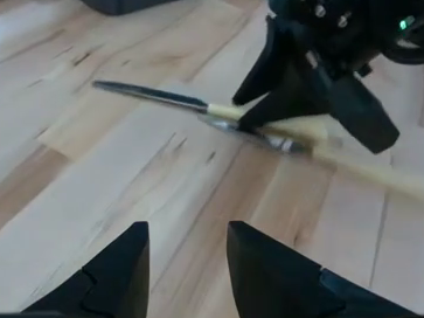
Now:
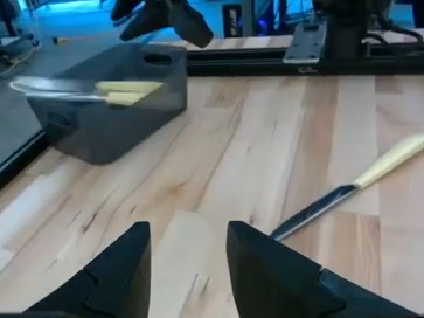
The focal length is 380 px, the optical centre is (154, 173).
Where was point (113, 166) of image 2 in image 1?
[115, 19]
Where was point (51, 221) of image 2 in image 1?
[41, 46]
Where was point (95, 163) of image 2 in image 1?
[97, 9]
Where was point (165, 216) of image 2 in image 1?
[156, 78]
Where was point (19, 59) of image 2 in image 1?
out of view
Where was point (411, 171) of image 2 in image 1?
hidden
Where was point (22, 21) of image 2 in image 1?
out of view
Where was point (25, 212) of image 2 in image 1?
[13, 29]
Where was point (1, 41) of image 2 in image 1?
out of view
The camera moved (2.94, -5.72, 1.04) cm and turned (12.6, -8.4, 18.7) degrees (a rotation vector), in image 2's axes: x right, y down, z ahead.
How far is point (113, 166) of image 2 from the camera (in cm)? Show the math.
Same point in image 1: (115, 19)
Lens distortion: small
Corrected for the turn = (115, 19) rotated by (-12.6, 8.4, -18.7) degrees = (140, 120)
Disparity in y = 120 − 166 = -46 px
Pixels from centre = 120 − 173 = -53 px
Depth = (focal length × move down − pixels from centre × move ahead) ÷ disparity = (380 × (-5.72) − (-53) × 1.04) ÷ (-46) = (-2173.6 − (-55.12)) ÷ (-46) = -2118.48 ÷ (-46) = 46.1 cm
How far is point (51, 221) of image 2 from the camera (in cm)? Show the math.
Same point in image 1: (41, 46)
Lens distortion: small
Corrected for the turn = (41, 46) rotated by (-12.6, 8.4, -18.7) degrees = (83, 166)
Disparity in y = 166 − 221 = -55 px
Pixels from centre = 166 − 173 = -7 px
Depth = (focal length × move down − pixels from centre × move ahead) ÷ disparity = (380 × (-5.72) − (-7) × 1.04) ÷ (-55) = (-2173.6 − (-7.28)) ÷ (-55) = -2166.32 ÷ (-55) = 39.4 cm
